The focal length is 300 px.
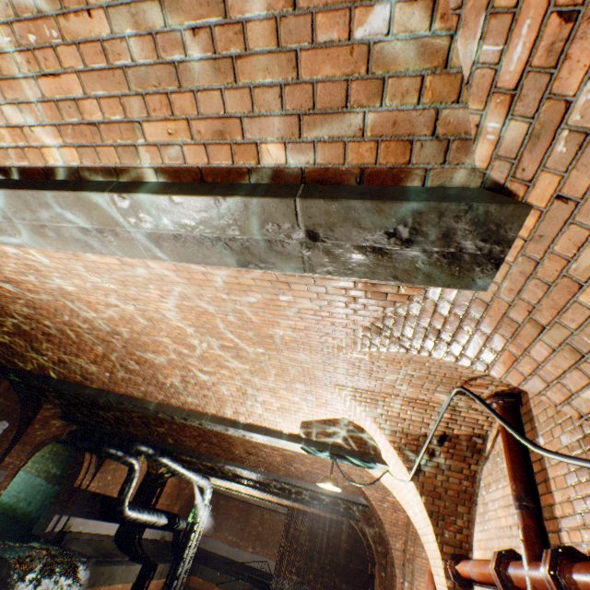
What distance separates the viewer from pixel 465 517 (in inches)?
164

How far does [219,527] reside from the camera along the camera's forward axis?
24.9 m

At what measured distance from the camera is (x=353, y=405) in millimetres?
4387

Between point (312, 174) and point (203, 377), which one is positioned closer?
point (312, 174)

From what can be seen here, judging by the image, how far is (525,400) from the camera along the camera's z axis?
3.13m

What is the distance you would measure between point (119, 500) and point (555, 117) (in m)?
18.5

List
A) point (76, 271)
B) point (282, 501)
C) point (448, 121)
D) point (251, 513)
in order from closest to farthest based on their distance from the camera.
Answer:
1. point (448, 121)
2. point (76, 271)
3. point (282, 501)
4. point (251, 513)

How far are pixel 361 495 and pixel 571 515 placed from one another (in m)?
7.74

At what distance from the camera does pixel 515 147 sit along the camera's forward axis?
3.99 feet

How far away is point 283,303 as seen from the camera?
281cm

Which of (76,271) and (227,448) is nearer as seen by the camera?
(76,271)

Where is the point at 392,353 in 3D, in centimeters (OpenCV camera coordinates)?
(100, 60, 302)

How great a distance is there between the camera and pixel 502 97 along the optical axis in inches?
45.6

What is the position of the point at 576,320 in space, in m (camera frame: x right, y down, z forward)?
(1.28, 0.12, 1.34)

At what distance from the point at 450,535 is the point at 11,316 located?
323 inches

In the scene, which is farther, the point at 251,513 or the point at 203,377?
the point at 251,513

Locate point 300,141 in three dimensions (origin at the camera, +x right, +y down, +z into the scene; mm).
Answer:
(26, -787, 1513)

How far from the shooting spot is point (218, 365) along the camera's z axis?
187 inches

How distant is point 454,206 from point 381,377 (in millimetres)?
2819

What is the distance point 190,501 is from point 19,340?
966 inches

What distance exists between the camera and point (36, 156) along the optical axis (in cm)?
201

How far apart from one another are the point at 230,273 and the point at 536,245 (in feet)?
6.58

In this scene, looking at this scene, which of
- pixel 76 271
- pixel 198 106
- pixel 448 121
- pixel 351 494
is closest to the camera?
pixel 448 121
